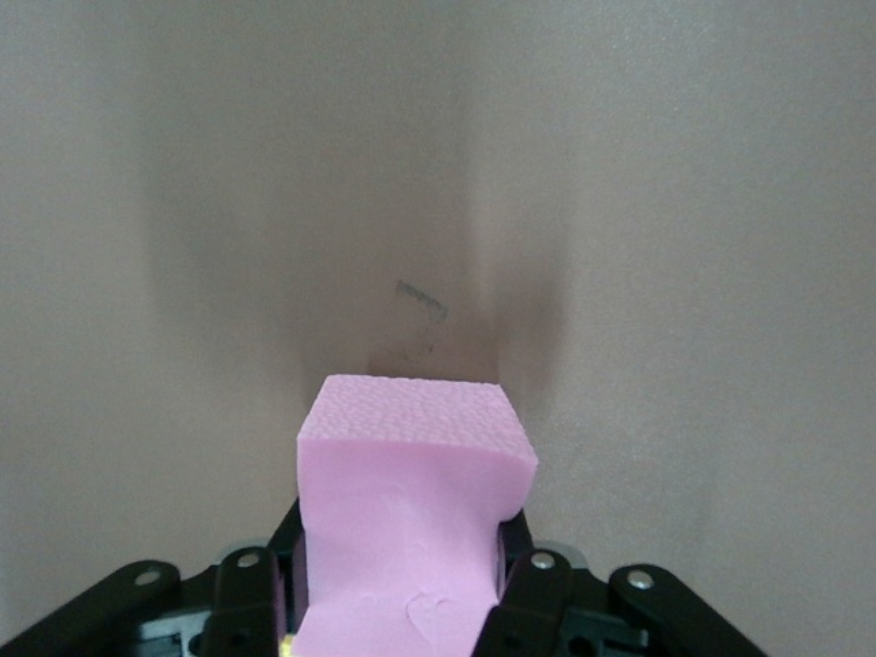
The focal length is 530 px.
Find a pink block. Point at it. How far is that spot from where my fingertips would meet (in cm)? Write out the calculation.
Where the fingertips would meet: at (409, 534), depth ≈ 16.4 cm
Pink block: at (415, 466), depth ≈ 12.4 cm
Ahead = object depth − fingertip depth = 12.4 − 16.4 = -4.0 cm
Right of the fingertips ≈ 0.4 cm
Down from the fingertips ≈ -3.2 cm
Distance = √(ahead² + right² + down²) = √((-4.0)² + 0.4² + (-3.2)²) = 5.1 cm
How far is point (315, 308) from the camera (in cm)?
18.7
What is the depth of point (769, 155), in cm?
16.4
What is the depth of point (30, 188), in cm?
18.9
